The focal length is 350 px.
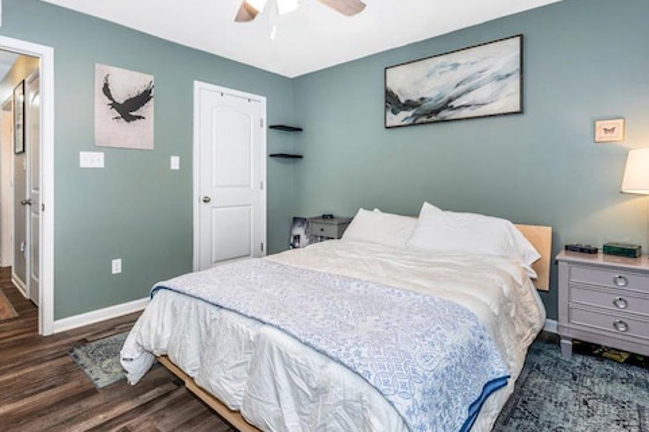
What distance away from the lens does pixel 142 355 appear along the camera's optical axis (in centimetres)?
201

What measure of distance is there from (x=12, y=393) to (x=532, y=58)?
4125 mm

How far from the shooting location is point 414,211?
3.52m

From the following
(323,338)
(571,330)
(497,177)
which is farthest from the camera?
(497,177)

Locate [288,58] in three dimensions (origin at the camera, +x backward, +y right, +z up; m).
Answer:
(-3.77, -0.41, 1.74)

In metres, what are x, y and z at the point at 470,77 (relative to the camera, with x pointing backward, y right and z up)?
(-3.07, 1.26, 1.21)

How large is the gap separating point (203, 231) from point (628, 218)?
354 cm

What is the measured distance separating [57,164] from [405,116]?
10.0 ft

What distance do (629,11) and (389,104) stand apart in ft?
6.04

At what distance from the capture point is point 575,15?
263 centimetres

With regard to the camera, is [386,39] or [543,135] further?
[386,39]

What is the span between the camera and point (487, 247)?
2.65 meters

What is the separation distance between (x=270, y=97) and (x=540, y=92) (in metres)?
2.80

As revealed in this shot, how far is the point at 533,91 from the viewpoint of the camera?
2826mm

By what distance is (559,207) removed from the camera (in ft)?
9.14

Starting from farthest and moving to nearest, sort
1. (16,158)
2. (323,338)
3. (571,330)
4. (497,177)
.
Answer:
(16,158) → (497,177) → (571,330) → (323,338)

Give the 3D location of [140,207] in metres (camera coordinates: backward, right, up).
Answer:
(-3.15, -1.69, 0.09)

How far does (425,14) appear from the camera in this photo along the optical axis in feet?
9.16

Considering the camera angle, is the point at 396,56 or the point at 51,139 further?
the point at 396,56

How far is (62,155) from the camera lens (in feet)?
8.64

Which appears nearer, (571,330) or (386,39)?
(571,330)

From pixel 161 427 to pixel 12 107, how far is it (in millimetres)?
4239

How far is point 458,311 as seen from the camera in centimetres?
158
